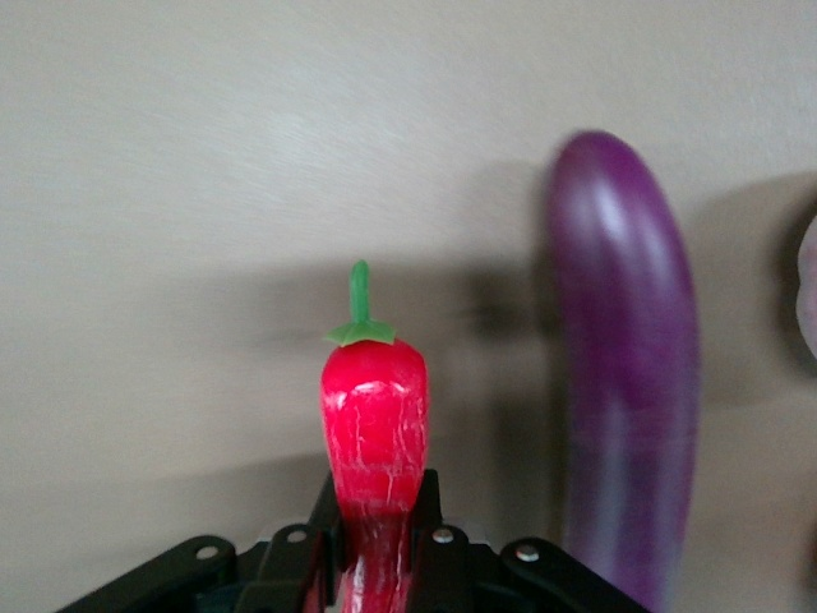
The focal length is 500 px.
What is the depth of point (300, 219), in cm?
16.1
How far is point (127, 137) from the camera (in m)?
0.15
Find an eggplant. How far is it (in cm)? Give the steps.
Position in the image: (622, 277)
Edges: (569, 375), (699, 367)
Size in the image = √((699 − 569)² + (375 − 367)²) = 130 px
True size ≈ 4.1 cm
Depth = focal length × true size ÷ size in the image = 500 × 4.1 ÷ 130 = 15.8 cm
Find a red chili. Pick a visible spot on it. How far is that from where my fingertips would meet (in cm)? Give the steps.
Where the fingertips would meet: at (381, 499), depth ≈ 16.4 cm
Red chili: at (375, 377), depth ≈ 12.3 cm
Forward = object depth − fingertip depth = 12.3 − 16.4 = -4.1 cm
Right of the fingertips ≈ 0.1 cm
Down from the fingertips ≈ -4.6 cm
Total distance = √(forward² + right² + down²) = √((-4.1)² + 0.1² + (-4.6)²) = 6.2 cm
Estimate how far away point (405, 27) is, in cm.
15.1
